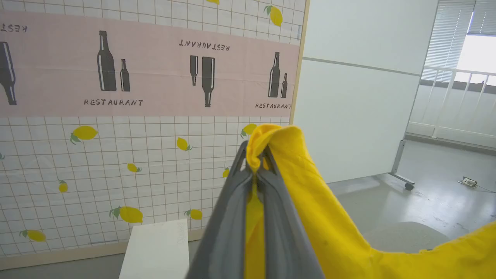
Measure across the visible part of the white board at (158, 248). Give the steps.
True size ≈ 22.9 cm
Edge pixels: (126, 248), (188, 248)
Apparent size = 188 − 126 = 62 px
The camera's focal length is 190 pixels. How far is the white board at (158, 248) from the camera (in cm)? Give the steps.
Depth = focal length × true size / apparent size = 190 × 22.9 / 62 = 70.2 cm
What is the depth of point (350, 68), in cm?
113.2
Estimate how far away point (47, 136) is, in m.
0.591
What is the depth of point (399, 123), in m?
1.442
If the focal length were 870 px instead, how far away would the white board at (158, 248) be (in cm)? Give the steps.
Depth = focal length × true size / apparent size = 870 × 22.9 / 62 = 321.3 cm
